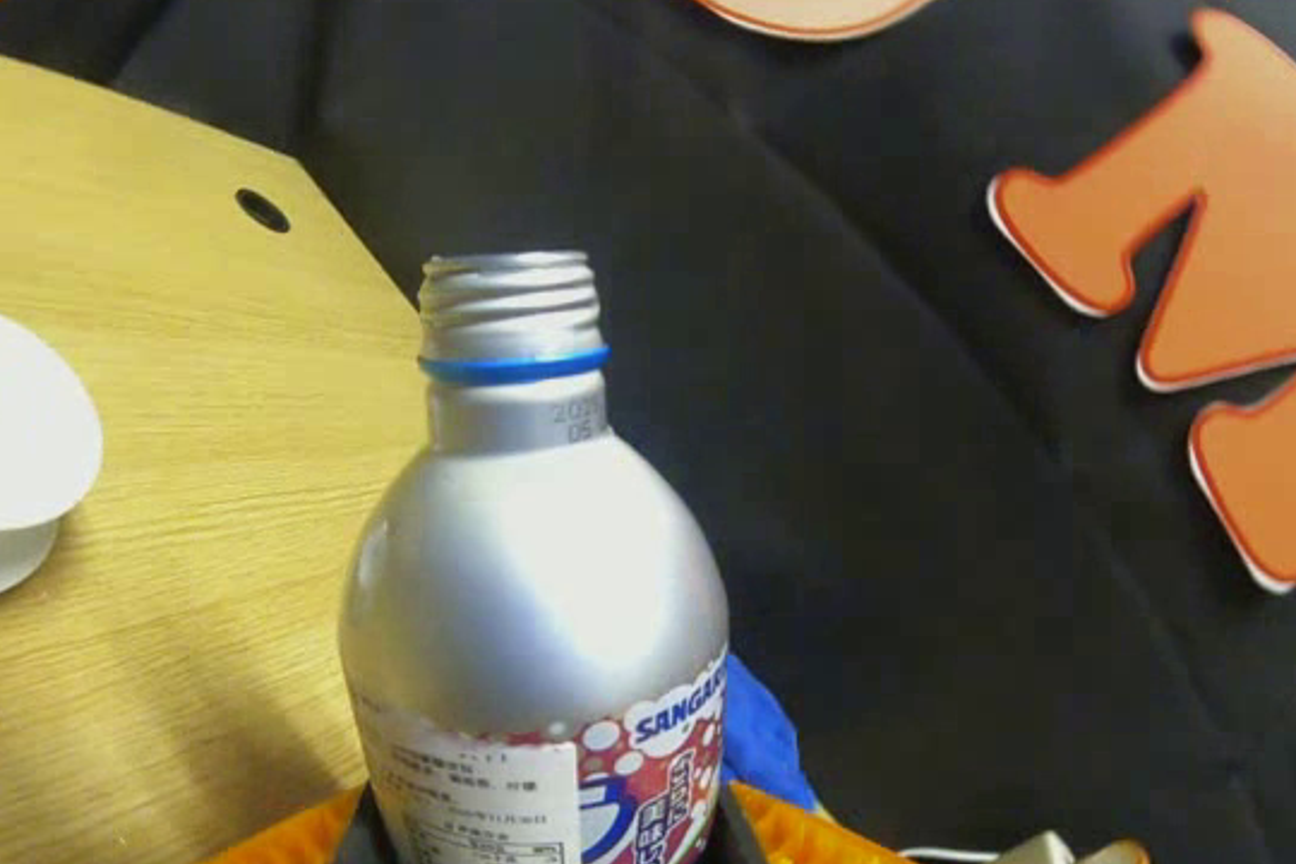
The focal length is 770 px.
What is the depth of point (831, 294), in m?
0.451
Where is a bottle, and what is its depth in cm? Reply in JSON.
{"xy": [536, 637], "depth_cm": 9.4}
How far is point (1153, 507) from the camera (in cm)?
36.8
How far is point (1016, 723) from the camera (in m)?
0.420
